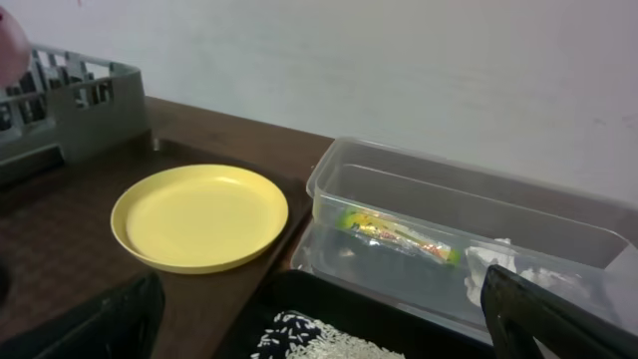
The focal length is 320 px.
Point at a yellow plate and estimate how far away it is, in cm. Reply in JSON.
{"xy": [200, 215], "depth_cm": 37.5}
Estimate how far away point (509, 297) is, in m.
0.079
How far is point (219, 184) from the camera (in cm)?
42.9
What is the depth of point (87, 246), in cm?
31.6
